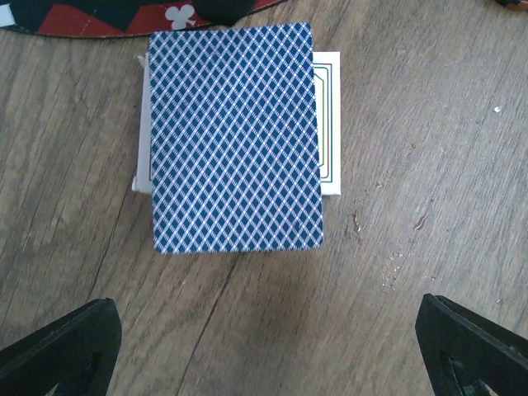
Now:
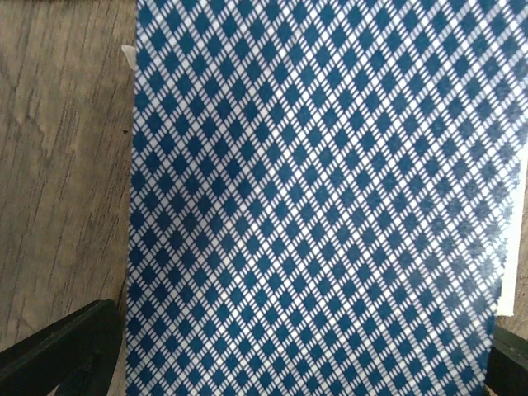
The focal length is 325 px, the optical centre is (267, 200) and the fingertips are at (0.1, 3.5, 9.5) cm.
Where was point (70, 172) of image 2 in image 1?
[101, 129]
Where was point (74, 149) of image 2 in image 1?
[105, 116]
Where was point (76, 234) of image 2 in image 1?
[100, 165]
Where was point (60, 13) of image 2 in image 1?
[106, 46]
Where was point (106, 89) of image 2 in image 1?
[126, 85]
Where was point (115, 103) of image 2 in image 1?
[130, 92]
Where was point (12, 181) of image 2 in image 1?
[67, 134]
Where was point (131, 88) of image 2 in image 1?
[140, 84]
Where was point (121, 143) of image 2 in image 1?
[132, 112]
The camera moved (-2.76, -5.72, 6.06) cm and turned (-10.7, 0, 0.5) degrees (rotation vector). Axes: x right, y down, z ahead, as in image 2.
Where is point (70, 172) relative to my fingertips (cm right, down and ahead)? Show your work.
Match in image 1: (101, 129)
Lens distortion: small
Corrected for the turn = (101, 129) rotated by (10.7, 0, -0.5) degrees = (90, 63)
Disparity in y = 63 - 172 = -109 px
Pixels from centre = 63 - 200 = -137 px
Depth = (focal length * move down - pixels from centre * move ahead) / disparity = (325 * (-5.72) - (-137) * 6.06) / (-109) = (-1859 - (-830.22)) / (-109) = -1028.78 / (-109) = 9.4 cm
Right of the camera = (x - centre x) * depth / focal length = (70 - 267) * 9.4 / 325 = -5.7 cm
Down from the camera = (y - centre y) * depth / focal length = (172 - 200) * 9.4 / 325 = -0.8 cm
From the fingertips = (right, down, depth) - fingertips = (-5.7, -0.8, 9.4) - (0.1, 3.5, 9.5) = (-5.8, -4.3, -0.1) cm
Between the fingers? no
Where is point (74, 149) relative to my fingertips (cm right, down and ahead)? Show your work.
Match in image 1: (105, 116)
Lens distortion: small
Corrected for the turn = (105, 116) rotated by (10.7, 0, -0.5) degrees = (93, 49)
Disparity in y = 49 - 149 = -100 px
Pixels from centre = 49 - 200 = -151 px
Depth = (focal length * move down - pixels from centre * move ahead) / disparity = (325 * (-5.72) - (-151) * 6.06) / (-100) = (-1859 - (-915.06)) / (-100) = -943.94 / (-100) = 9.4 cm
Right of the camera = (x - centre x) * depth / focal length = (74 - 267) * 9.4 / 325 = -5.6 cm
Down from the camera = (y - centre y) * depth / focal length = (149 - 200) * 9.4 / 325 = -1.5 cm
From the fingertips = (right, down, depth) - fingertips = (-5.6, -1.5, 9.4) - (0.1, 3.5, 9.5) = (-5.7, -5.0, -0.1) cm
Between the fingers? no
